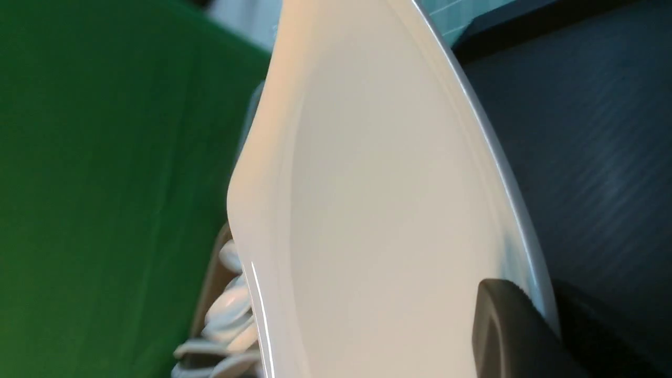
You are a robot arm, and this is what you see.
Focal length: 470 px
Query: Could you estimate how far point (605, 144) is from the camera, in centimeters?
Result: 41.7 centimeters
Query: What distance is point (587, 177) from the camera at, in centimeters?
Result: 41.7 centimeters
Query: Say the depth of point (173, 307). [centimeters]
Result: 59.5 centimeters
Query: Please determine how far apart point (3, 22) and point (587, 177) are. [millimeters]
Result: 616 millimeters
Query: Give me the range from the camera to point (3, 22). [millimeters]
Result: 516 millimeters
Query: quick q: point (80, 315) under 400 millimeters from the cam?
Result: no
